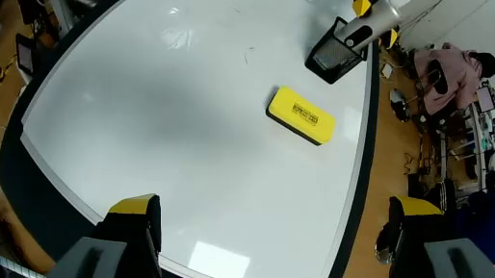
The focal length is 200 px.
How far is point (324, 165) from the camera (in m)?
0.319
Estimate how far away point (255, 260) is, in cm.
22.2
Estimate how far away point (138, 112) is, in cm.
24.0
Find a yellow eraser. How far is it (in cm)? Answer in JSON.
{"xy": [290, 109], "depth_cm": 30.9}
